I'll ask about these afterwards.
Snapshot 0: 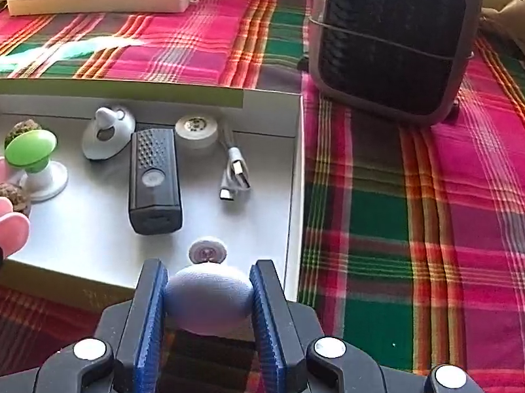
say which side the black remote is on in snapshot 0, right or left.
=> left
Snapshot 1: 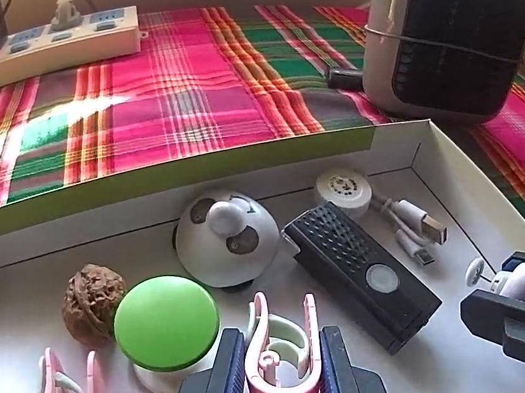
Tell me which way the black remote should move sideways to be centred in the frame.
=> left
